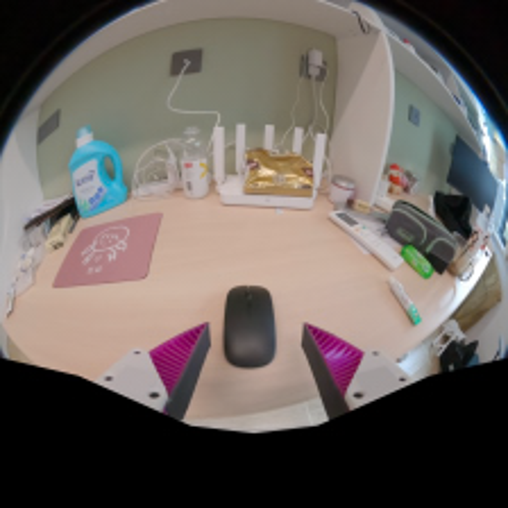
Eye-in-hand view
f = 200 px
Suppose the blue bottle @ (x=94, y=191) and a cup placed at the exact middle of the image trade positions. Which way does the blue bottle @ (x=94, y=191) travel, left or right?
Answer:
right
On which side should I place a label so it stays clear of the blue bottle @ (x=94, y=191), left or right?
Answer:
right
